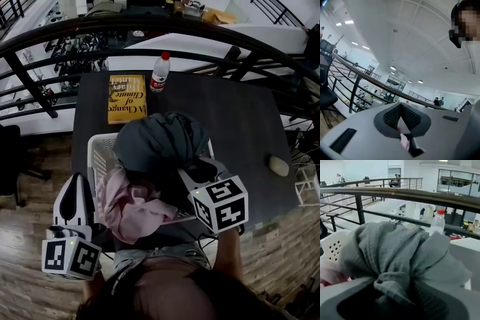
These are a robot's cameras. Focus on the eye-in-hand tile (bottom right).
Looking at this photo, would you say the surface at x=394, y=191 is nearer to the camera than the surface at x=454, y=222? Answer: yes
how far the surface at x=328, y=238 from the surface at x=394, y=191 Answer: 59.3 centimetres
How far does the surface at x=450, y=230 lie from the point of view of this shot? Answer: 68.8 centimetres
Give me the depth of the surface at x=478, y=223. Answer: 644.2 centimetres
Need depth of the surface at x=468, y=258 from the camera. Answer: 50.0 centimetres
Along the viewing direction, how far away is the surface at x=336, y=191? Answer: 100.4 centimetres
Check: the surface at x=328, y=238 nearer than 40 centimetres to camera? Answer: yes
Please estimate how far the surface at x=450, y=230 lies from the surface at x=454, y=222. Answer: 799.1 centimetres
